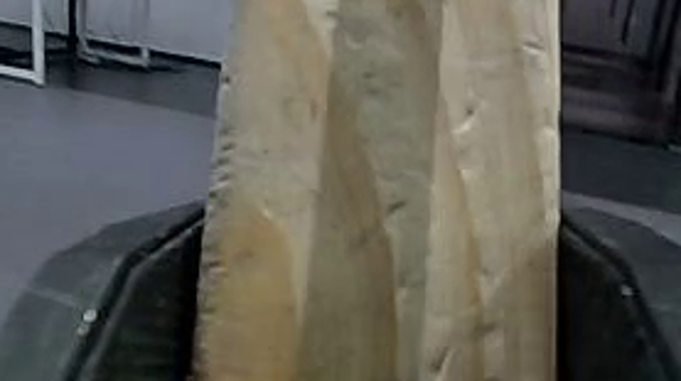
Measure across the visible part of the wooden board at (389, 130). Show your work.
Actual size ≈ 3.9 cm
Edge pixels: (220, 130), (554, 130)
Apparent size = 554 − 220 = 334 px
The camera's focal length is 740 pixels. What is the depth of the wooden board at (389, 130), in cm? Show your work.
Distance = focal length × actual size / apparent size = 740 × 3.9 / 334 = 8.6 cm
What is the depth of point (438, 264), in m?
0.085
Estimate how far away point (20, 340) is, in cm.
6.3
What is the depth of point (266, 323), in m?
0.081
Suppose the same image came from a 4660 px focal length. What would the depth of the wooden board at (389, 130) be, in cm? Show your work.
Distance = focal length × actual size / apparent size = 4660 × 3.9 / 334 = 54.4 cm
